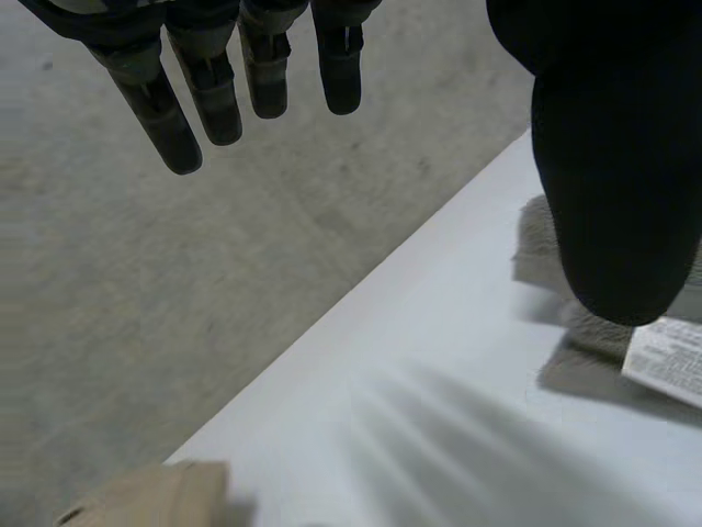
what depth is the spot at pixel (284, 488) at
Answer in centimeters. Round it. Tell me briefly. Answer: Depth: 34 centimetres.
At what distance from the camera does the spot at pixel (54, 206) appear in centimeters? Round it. Tell me briefly. Answer: Somewhere near 55 centimetres.
How far into the scene is the spot at pixel (69, 107), counting from the camera in centimeters? Round it. Tell me briefly. Answer: Around 55 centimetres.
What's the 3D distance the spot at pixel (284, 488) to the spot at pixel (54, 206) in centimeters? Round it. Tell me briefly. Answer: It comes to 47 centimetres.
Does the spot at pixel (148, 366) lie beyond 100 centimetres of the camera? Answer yes or no. Answer: No
Give an estimate of the distance between the spot at pixel (69, 107) and the spot at pixel (223, 421). Answer in centimeters. Round it. Tell me briefly. Answer: roughly 46 centimetres
Estimate how far from the lens the spot at pixel (157, 307) is. Answer in centimeters. Round it. Tell me briefly. Answer: Approximately 60 centimetres.
